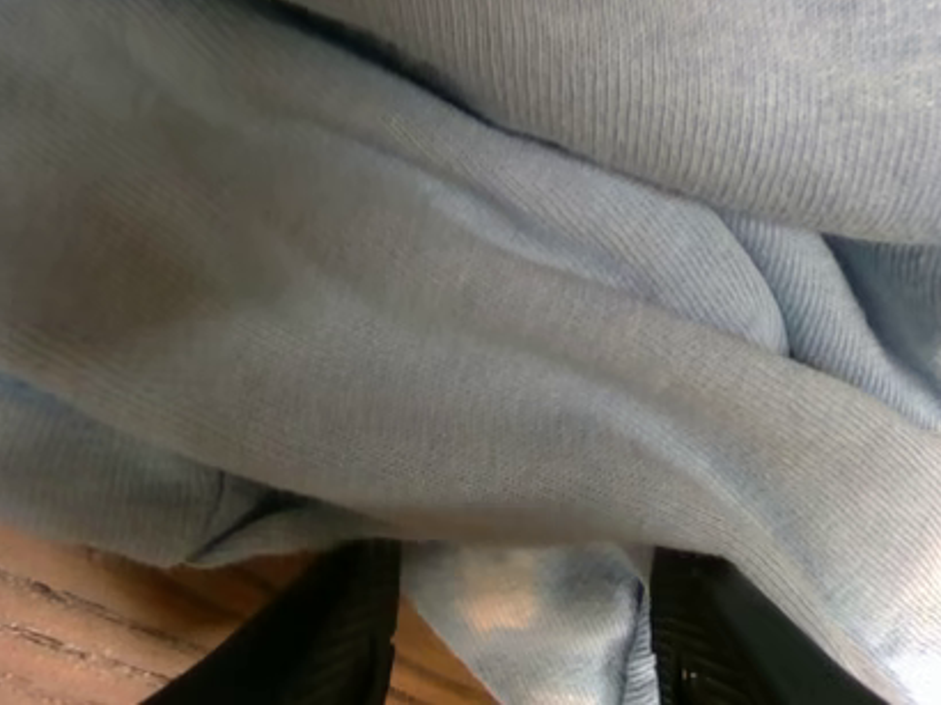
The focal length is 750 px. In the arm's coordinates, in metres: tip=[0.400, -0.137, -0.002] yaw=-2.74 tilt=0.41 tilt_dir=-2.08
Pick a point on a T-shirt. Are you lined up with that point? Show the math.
T-shirt: pixel (480, 272)
Where the gripper would land: (518, 550)
Offset right in the image ≈ -0.004 m
Offset up in the image ≈ 0.036 m
Image right, in the arm's axes = (cos(yaw), sin(yaw)) = (cos(-2.74), sin(-2.74)) = (-0.920, -0.391)
Image up, in the arm's axes = (-sin(yaw), cos(yaw)) = (0.391, -0.920)
Move = offset right · image right + offset up · image up = -0.004 · (-0.920, -0.391) + 0.036 · (0.391, -0.920) = (0.018, -0.032) m
Target = tip + move = (0.400, -0.137) + (0.018, -0.032) = (0.418, -0.169) m
Length of the move = √(0.018² + (-0.032)²) = 0.037 m
Lined up (within 0.02 m)? 0.037 ≥ 0.02, so no
